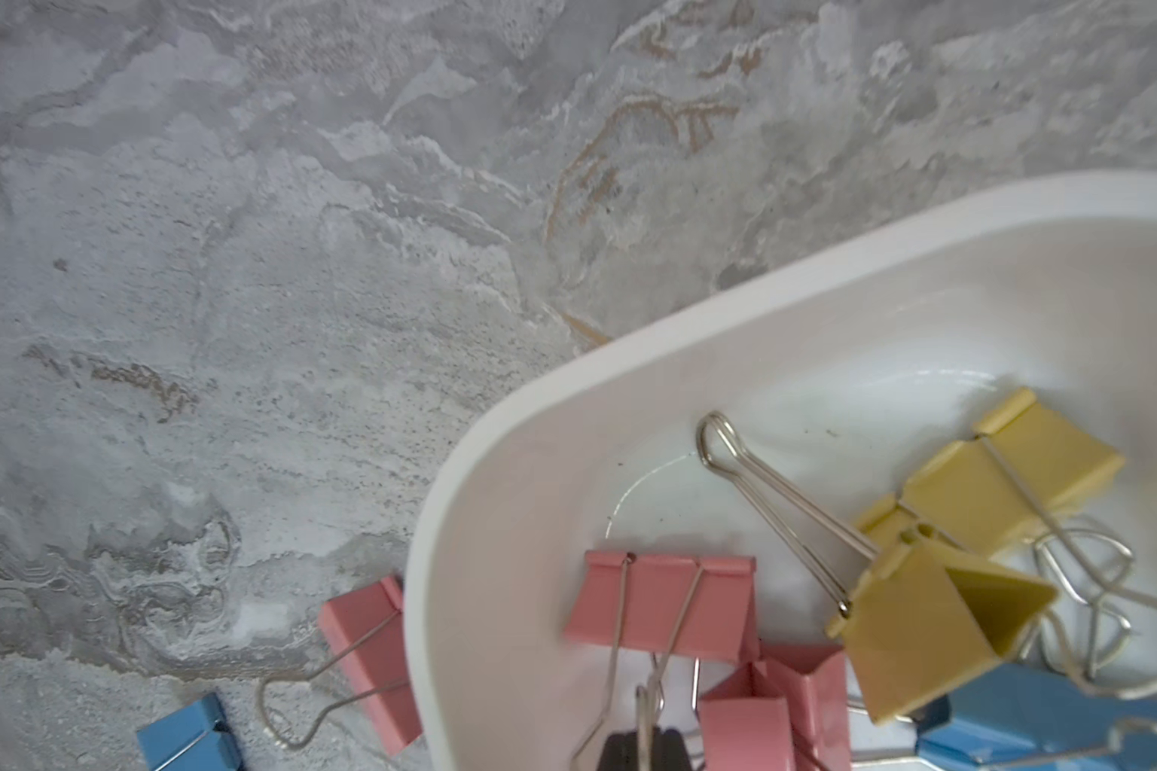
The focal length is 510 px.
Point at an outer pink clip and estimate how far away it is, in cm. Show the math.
Pixel: (370, 666)
Edges: (355, 591), (415, 739)
Apparent size = √((415 − 355)² + (739 − 591)²) = 160 px
True size ≈ 4.9 cm
Distance from the camera = focal length × true size / apparent size = 510 × 4.9 / 160 = 15.6 cm
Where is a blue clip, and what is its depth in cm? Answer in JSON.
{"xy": [195, 769], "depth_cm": 20.7}
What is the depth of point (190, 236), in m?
0.20
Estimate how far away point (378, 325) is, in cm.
17.8
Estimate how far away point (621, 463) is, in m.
0.15
